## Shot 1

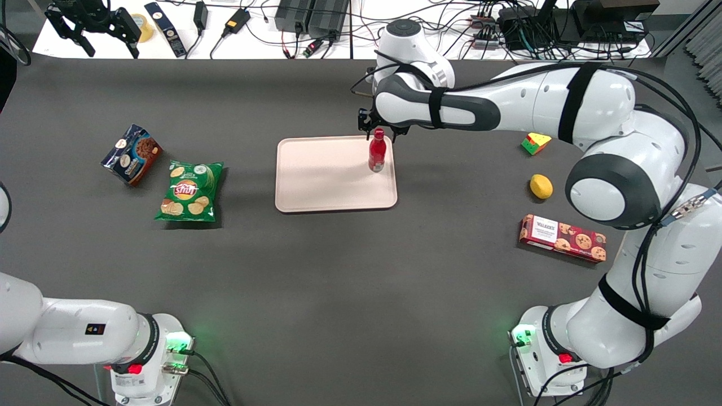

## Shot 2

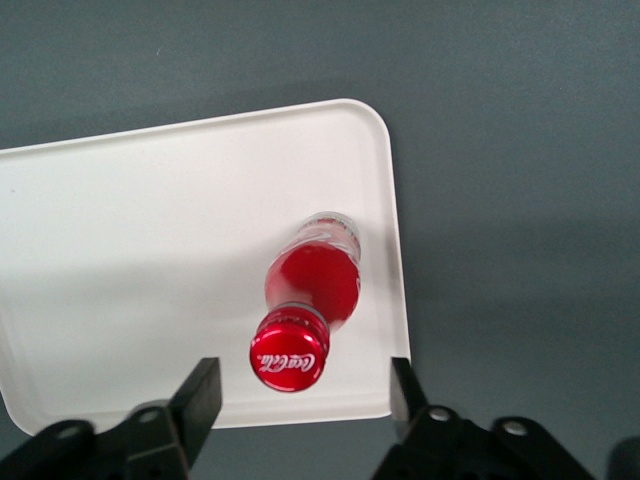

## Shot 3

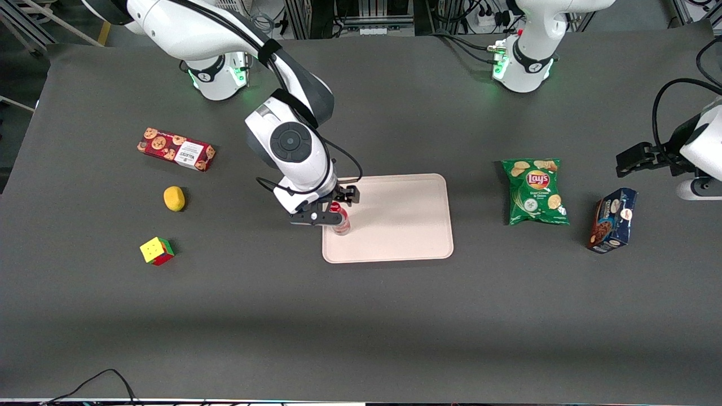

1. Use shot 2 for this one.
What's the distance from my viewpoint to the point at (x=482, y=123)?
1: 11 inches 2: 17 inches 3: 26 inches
1
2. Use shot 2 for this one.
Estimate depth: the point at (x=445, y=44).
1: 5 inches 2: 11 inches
2
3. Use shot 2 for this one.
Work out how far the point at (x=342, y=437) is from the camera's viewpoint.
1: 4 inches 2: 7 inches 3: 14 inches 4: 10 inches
3
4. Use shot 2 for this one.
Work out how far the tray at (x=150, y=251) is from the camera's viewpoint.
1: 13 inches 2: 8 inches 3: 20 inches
1
